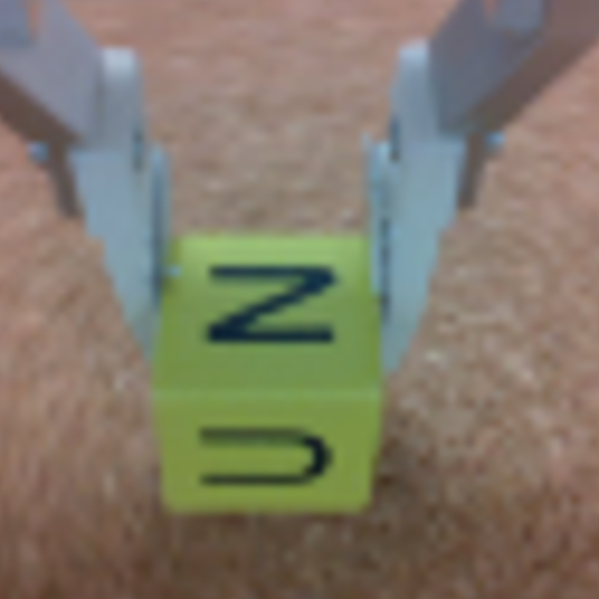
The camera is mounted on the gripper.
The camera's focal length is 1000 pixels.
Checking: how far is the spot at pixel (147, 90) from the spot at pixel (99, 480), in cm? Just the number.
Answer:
11.4
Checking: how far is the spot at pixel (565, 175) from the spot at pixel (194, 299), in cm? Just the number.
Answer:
12.5
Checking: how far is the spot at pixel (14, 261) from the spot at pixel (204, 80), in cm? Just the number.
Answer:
7.6
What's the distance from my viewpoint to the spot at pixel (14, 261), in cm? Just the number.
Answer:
23.2
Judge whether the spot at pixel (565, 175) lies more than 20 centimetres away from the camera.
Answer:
Yep.
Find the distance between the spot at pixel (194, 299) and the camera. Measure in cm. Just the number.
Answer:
17.7
